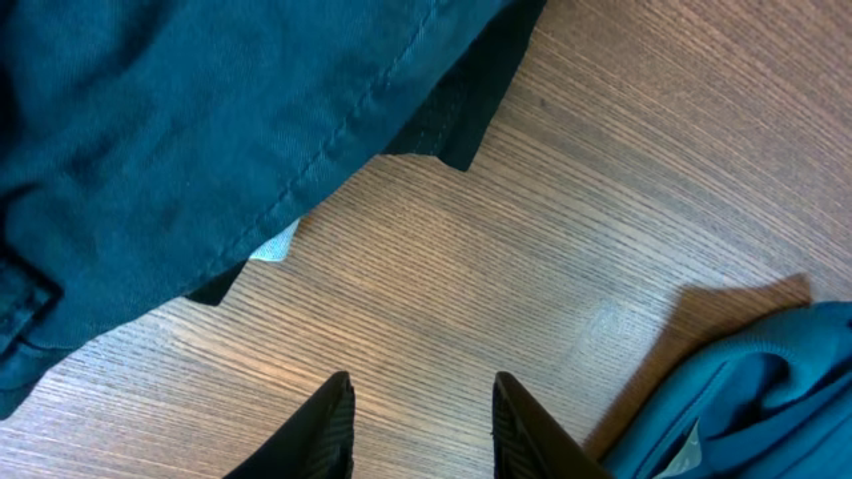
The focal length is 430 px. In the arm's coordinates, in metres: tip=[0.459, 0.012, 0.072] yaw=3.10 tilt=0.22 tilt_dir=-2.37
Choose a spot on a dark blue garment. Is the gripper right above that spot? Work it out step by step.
Dark blue garment: pixel (762, 387)
Spot straight below the gripper: (393, 264)
Offset right in the image ≈ 0.180 m
Offset up in the image ≈ -0.070 m
Image right, in the arm's axes = (cos(yaw), sin(yaw)) = (cos(3.10), sin(3.10)) = (-0.999, 0.042)
Image up, in the arm's axes = (-sin(yaw), cos(yaw)) = (-0.042, -0.999)
Move = offset right × image right + offset up × image up = 0.180 × (-0.999, 0.042) + (-0.070) × (-0.042, -0.999) = (-0.177, 0.077) m
Goal = tip + move = (0.459, 0.012) + (-0.177, 0.077) = (0.282, 0.089) m
Length of the move = √((-0.177)² + 0.077²) = 0.193 m
Lined up (within 0.02 m)? 0.193 ≥ 0.02, so no
